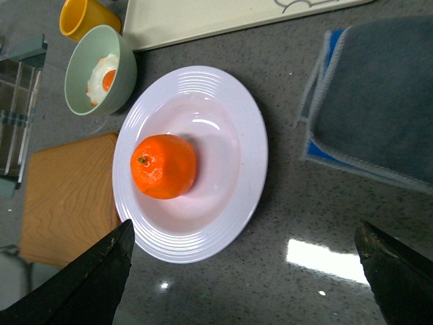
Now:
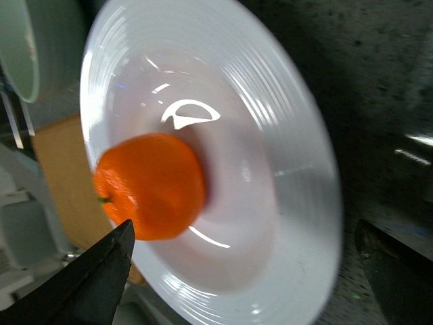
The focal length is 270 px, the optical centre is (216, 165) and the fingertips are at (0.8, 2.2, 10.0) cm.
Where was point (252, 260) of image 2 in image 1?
[219, 206]
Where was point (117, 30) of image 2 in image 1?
[173, 83]
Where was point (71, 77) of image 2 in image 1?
[115, 108]
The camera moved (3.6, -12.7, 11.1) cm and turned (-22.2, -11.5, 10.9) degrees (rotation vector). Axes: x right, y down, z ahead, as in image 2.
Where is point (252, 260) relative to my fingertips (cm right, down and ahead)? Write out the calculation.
Same point in image 1: (219, 206)
Lens distortion: small
Without the rotation = (219, 206) rotated by (22.2, 11.5, -10.9) degrees = (273, 93)
Parallax in y = 93 - 260 = -167 px
Pixels from centre = 93 - 165 = -72 px
Depth = (focal length · move down - pixels from centre · move ahead) / parallax = (270 · (-12.7) - (-72) · 11.1) / (-167) = (-3429 - (-799.2)) / (-167) = -2629.8 / (-167) = 15.7 cm
Right of the camera = (x - centre x) · depth / focal length = (252 - 216) · 15.7 / 270 = 2.1 cm
Down from the camera = (y - centre y) · depth / focal length = (260 - 165) · 15.7 / 270 = 5.5 cm
From the fingertips = (right, down, depth) - fingertips = (2.1, 5.5, 15.7) - (0.8, 2.2, 10.0) = (1.3, 3.3, 5.7) cm
If I closed now, would that point be between the fingertips? no
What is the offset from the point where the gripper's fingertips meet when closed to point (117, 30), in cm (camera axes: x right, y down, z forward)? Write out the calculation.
Same point in image 1: (173, 83)
Lens distortion: small
Without the rotation = (173, 83) rotated by (22.2, 11.5, -10.9) degrees = (195, -43)
Parallax in x = 195 - 117 = 78 px
Pixels from centre = 195 - 216 = -21 px
Depth = (focal length · move right - pixels from centre · move ahead) / parallax = (270 · 3.6 - (-21) · 11.1) / 78 = (972 - (-233.1)) / 78 = 1205.1 / 78 = 15.4 cm
Right of the camera = (x - centre x) · depth / focal length = (117 - 216) · 15.4 / 270 = -5.6 cm
Down from the camera = (y - centre y) · depth / focal length = (30 - 165) · 15.4 / 270 = -7.7 cm
From the fingertips = (right, down, depth) - fingertips = (-5.6, -7.7, 15.4) - (0.8, 2.2, 10.0) = (-6.4, -9.9, 5.4) cm
If I closed now, would that point be between the fingertips? no
